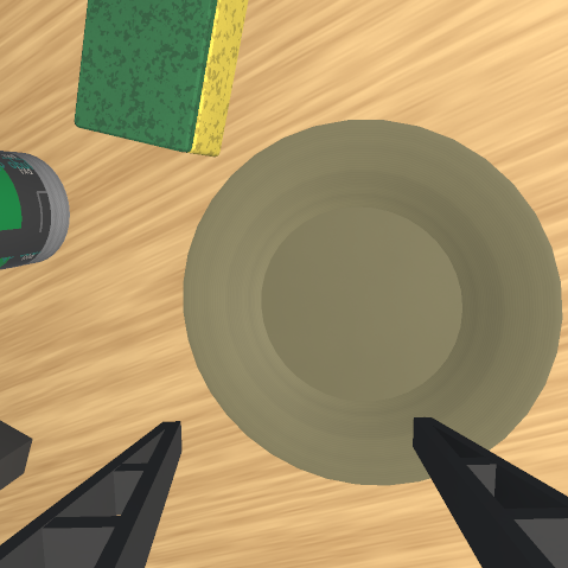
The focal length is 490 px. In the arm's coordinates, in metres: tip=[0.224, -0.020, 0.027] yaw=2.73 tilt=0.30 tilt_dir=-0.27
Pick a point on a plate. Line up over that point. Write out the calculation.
Plate: pixel (370, 298)
Where the gripper would land: (353, 321)
Error right in the picture: about 0.008 m
Error up in the picture: about 0.012 m
Picture right, in the arm's axes = (cos(yaw), sin(yaw)) = (cos(2.73), sin(2.73)) = (-0.916, 0.400)
Picture up, in the arm's axes = (-sin(yaw), cos(yaw)) = (-0.400, -0.916)
Move = error right * picture right + error up * picture up = 0.008 * (-0.916, 0.400) + 0.012 * (-0.400, -0.916) = (-0.012, -0.008) m
Goal = tip + move = (0.224, -0.020) + (-0.012, -0.008) = (0.212, -0.028) m
Length of the move = sqrt((-0.012)^2 + (-0.008)^2) = 0.014 m
Lined up before the move (within 0.02 m)? 0.014 < 0.02, so yes
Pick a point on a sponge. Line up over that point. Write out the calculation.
Sponge: pixel (160, 70)
Where the gripper would land: (353, 321)
Error right in the picture: about -0.078 m
Error up in the picture: about 0.112 m
Picture right, in the arm's axes = (cos(yaw), sin(yaw)) = (cos(2.73), sin(2.73)) = (-0.916, 0.400)
Picture up, in the arm's axes = (-sin(yaw), cos(yaw)) = (-0.400, -0.916)
Move = error right * picture right + error up * picture up = -0.078 * (-0.916, 0.400) + 0.112 * (-0.400, -0.916) = (0.027, -0.134) m
Goal = tip + move = (0.224, -0.020) + (0.027, -0.134) = (0.251, -0.154) m
Length of the move = sqrt(0.027^2 + (-0.134)^2) = 0.137 m
Lined up before the move (within 0.02 m)? 0.137 >= 0.02, so no
